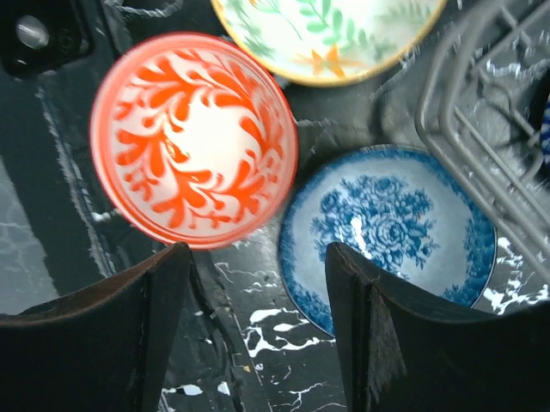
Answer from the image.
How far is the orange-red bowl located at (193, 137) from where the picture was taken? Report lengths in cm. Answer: 22.5 cm
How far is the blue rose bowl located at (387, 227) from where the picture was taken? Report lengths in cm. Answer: 22.8 cm
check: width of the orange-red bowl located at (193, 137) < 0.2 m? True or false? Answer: true
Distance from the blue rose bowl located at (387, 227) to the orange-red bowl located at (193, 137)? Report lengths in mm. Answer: 143 mm
